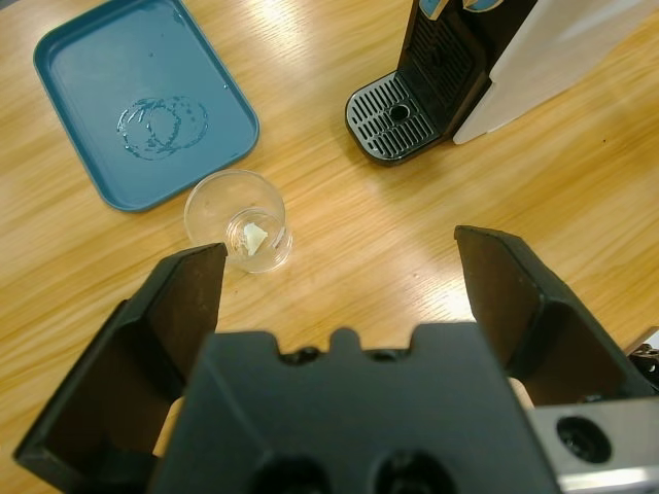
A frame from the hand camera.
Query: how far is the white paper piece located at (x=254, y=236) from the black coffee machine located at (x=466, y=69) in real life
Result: Around 8.9 in.
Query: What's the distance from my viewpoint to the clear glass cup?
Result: Approximately 12.1 in.
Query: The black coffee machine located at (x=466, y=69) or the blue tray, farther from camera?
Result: My answer is the blue tray.
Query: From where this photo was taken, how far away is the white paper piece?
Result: 12.0 in, roughly.
